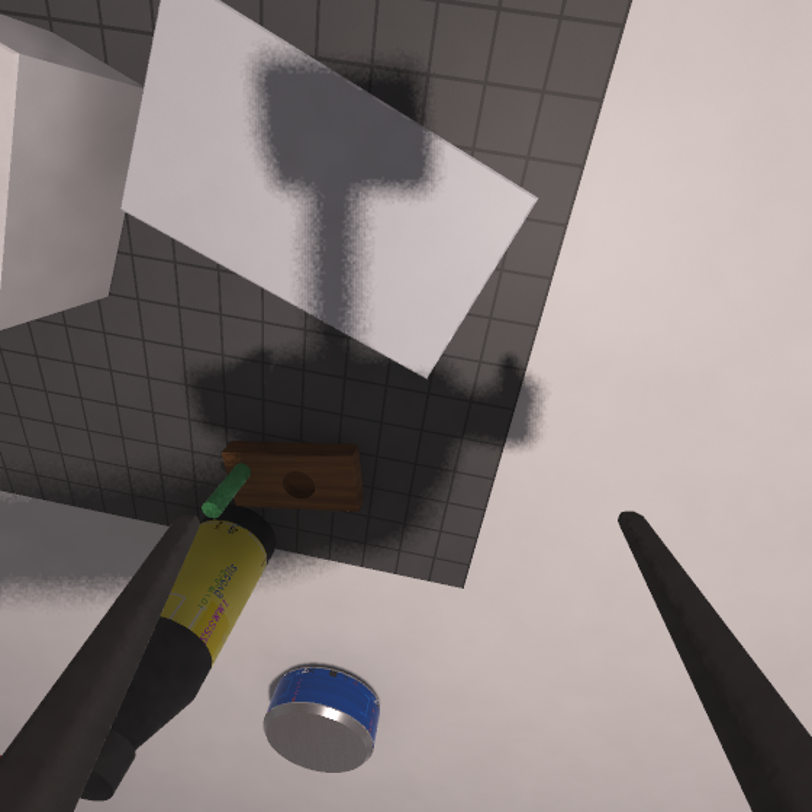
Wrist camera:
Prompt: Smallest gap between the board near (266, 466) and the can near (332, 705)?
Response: 160 mm

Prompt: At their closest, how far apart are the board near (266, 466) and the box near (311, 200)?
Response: 68 mm

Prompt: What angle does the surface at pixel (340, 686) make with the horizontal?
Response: 90°

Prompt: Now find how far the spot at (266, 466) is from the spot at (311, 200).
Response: 144 mm

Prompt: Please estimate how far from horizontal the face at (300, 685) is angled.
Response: 90°

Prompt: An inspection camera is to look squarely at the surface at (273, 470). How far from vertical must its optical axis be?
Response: 0°

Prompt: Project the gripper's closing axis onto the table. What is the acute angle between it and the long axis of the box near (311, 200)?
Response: 29°

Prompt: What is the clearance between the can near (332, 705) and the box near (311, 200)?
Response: 264 mm

